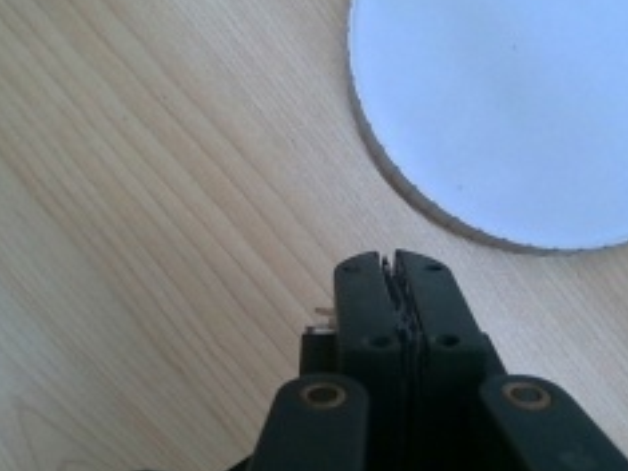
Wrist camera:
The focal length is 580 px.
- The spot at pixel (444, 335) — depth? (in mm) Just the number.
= 84
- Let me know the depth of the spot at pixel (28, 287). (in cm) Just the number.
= 23.7
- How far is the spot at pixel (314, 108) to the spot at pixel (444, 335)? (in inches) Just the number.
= 6.9
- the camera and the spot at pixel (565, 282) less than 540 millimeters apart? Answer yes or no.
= Yes.
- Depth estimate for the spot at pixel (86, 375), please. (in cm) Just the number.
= 23.2
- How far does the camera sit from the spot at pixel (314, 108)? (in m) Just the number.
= 0.244
